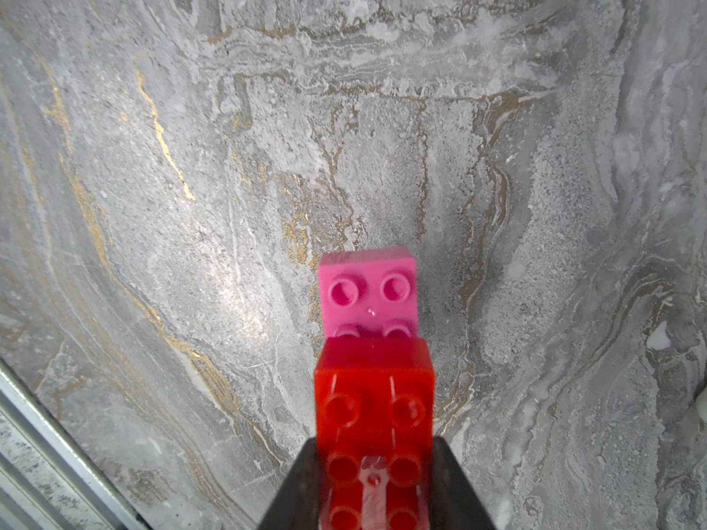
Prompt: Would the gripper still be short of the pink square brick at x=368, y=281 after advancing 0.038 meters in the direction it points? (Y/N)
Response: N.

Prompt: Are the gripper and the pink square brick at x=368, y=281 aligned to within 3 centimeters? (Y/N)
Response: N.

